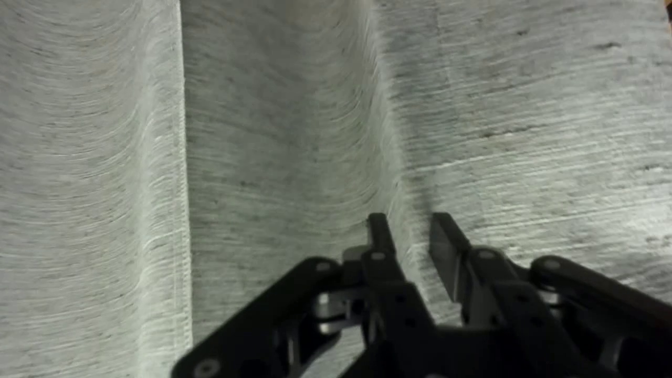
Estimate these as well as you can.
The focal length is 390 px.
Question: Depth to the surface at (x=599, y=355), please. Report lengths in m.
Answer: 0.107m

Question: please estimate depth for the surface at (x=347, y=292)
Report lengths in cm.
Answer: 11.9cm

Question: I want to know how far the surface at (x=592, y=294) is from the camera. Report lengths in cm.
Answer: 10.6cm

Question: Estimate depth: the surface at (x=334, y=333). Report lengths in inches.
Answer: 4.8in

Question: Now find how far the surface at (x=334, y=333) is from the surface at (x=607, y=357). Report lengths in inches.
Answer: 3.0in

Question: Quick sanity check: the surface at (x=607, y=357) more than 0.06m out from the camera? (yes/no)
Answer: yes

